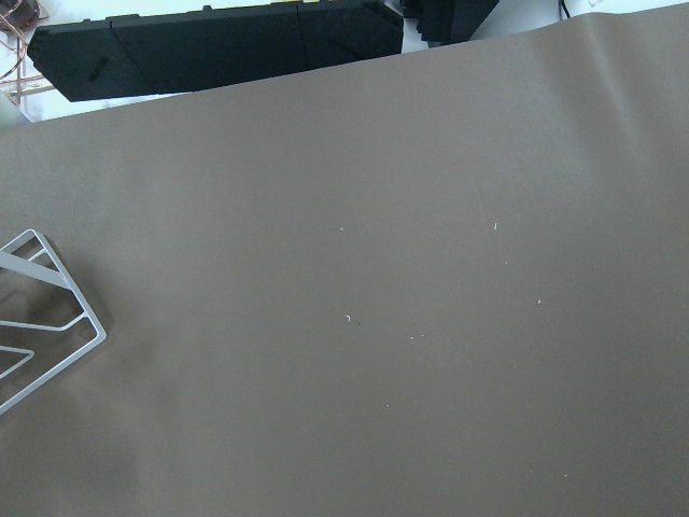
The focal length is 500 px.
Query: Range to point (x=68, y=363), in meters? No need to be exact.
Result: 0.45
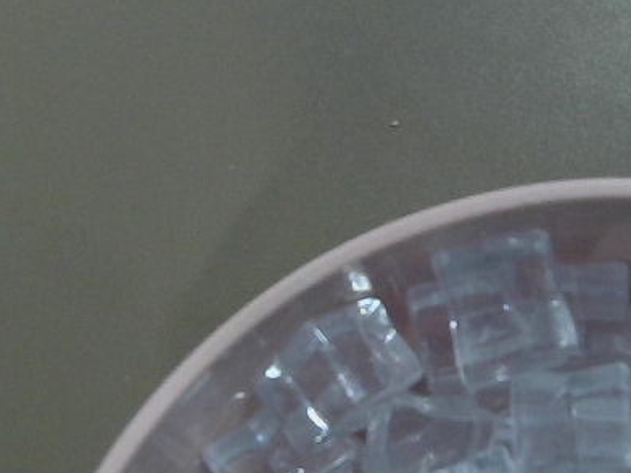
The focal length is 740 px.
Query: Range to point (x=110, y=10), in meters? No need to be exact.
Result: 0.24
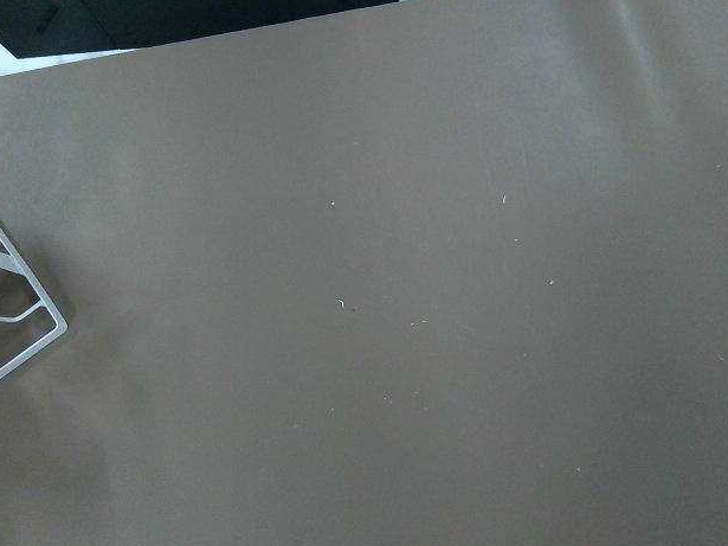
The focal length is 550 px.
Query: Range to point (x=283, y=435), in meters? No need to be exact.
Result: 0.43
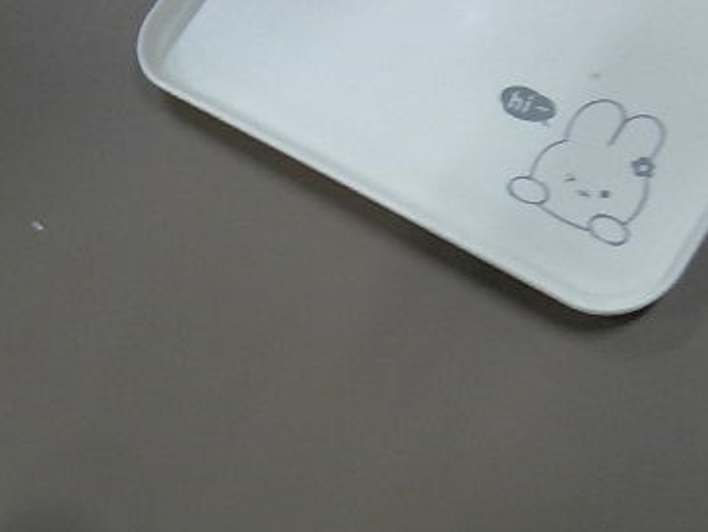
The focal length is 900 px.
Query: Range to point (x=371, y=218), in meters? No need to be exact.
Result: 0.43
